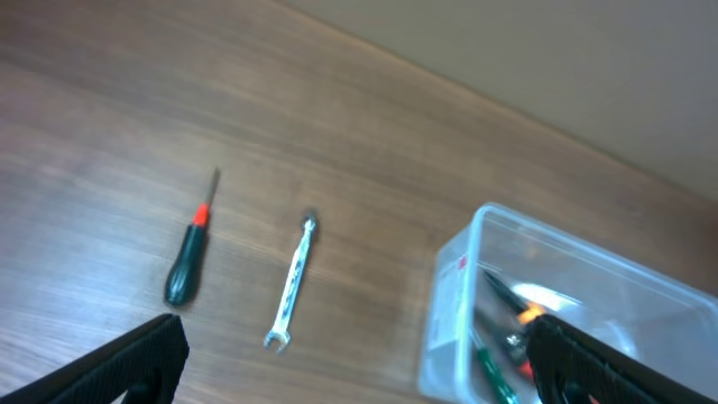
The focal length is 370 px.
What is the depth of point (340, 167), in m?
0.444
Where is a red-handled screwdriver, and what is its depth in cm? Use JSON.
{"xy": [183, 278], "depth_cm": 31.8}
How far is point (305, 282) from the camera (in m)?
0.367
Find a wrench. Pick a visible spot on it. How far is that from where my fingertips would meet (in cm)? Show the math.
Where the fingertips would meet: pixel (356, 332), depth: about 9.5 cm
Wrench: pixel (277, 334), depth: about 33.5 cm
Ahead = object depth - fingertip depth = 33.5 - 9.5 = 24.0 cm
Right of the fingertips: about -7.5 cm
Down from the fingertips: about 8.8 cm
Straight-line distance = sqrt(ahead^2 + right^2 + down^2) = sqrt(24.0^2 + (-7.5)^2 + 8.8^2) = 26.6 cm
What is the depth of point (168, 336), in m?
0.088
